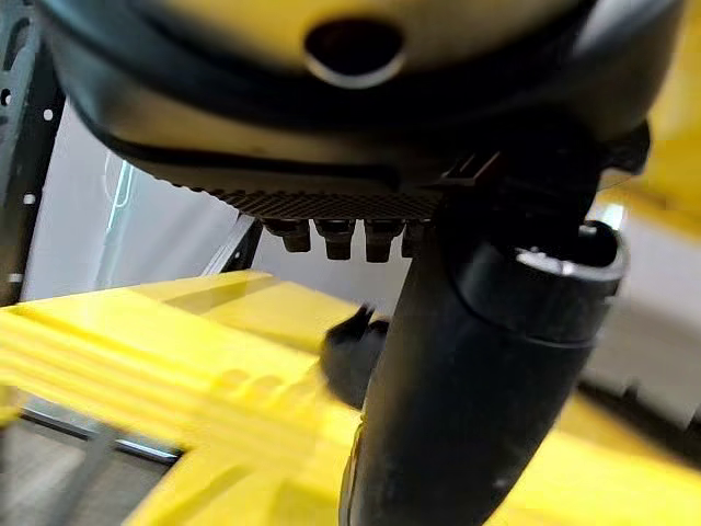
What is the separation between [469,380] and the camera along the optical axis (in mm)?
82

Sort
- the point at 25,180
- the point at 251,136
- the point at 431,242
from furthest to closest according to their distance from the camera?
the point at 25,180 → the point at 431,242 → the point at 251,136

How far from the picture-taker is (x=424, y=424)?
0.091m

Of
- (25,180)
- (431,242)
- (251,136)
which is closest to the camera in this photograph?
(251,136)

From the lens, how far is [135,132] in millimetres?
57

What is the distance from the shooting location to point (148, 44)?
44 millimetres

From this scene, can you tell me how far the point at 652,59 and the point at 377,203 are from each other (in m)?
0.057

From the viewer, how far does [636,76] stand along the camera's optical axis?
52mm

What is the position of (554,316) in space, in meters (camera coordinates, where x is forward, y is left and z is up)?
(0.072, -0.041, -0.009)

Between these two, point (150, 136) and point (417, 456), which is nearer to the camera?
point (150, 136)

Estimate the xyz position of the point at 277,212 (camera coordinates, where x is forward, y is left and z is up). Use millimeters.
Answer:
(97, 26, 19)

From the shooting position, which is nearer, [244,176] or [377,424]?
[244,176]

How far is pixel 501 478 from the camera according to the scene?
88 millimetres

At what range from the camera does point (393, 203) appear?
0.086m

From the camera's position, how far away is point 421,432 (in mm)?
92

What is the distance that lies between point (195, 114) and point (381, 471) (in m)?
0.105

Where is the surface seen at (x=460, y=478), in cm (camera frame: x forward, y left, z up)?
(9.1, -2.6, -5.5)

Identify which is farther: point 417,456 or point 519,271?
point 417,456

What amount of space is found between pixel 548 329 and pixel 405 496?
6.6 centimetres

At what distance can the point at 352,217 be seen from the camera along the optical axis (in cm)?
10.0

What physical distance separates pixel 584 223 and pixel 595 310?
0.020 meters
